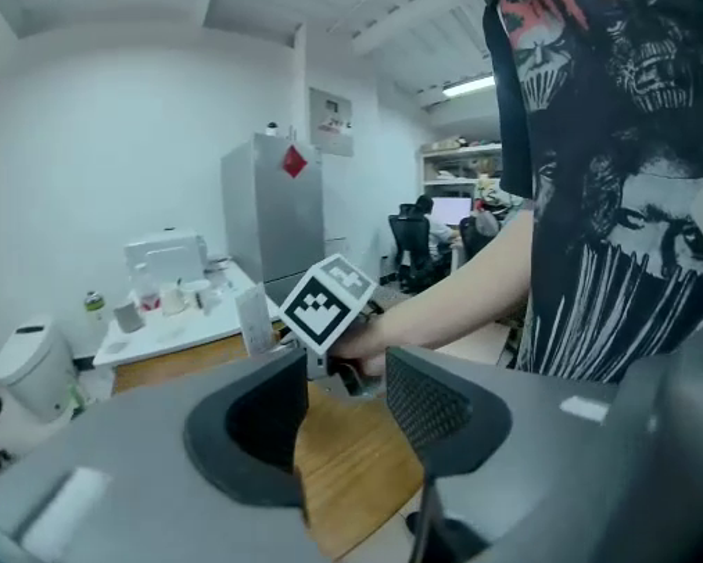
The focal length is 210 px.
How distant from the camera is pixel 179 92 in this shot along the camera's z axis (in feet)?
2.849

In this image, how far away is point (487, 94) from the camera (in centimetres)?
214.4

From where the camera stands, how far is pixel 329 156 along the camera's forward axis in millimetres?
1689

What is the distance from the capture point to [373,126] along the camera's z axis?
76.72 inches

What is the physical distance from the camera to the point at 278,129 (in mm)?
1461

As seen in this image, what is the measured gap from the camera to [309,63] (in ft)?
4.143

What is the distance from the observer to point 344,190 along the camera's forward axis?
6.268 feet

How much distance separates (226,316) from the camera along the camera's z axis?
659mm

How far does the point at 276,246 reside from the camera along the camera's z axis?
3.862 ft

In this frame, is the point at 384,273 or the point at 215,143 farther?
the point at 384,273

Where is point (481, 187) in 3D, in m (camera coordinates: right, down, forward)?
(0.758, -0.514, 1.020)

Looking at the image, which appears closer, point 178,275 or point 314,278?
point 314,278

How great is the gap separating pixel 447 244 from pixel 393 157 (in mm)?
1360

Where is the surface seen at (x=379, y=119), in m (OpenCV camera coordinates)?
(0.375, -2.020, 2.160)

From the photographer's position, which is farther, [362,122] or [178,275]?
[362,122]

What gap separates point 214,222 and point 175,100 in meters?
1.006

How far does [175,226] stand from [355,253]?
165.7cm

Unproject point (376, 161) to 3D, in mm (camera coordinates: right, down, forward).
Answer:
(295, -1346, 2112)

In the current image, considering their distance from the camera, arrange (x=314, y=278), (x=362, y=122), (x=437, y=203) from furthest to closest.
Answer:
(x=437, y=203), (x=362, y=122), (x=314, y=278)

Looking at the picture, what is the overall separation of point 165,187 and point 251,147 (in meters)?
0.803

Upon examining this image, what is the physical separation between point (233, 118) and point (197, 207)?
0.774 metres

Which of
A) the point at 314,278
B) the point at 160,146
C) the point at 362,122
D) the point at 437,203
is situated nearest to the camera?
the point at 314,278

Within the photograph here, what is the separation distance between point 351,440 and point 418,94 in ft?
13.806
